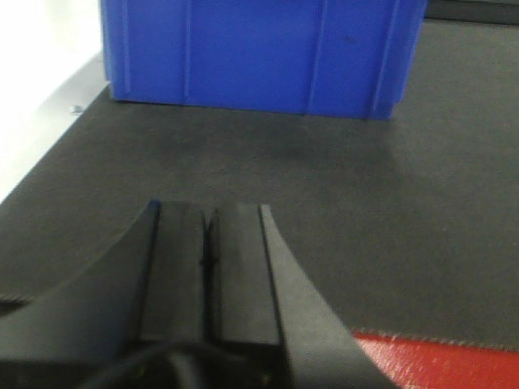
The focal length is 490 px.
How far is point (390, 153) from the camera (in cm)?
46.5
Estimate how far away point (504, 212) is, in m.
0.381
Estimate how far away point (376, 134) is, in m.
0.501
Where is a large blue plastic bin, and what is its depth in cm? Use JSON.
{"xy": [232, 16], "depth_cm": 49.8}
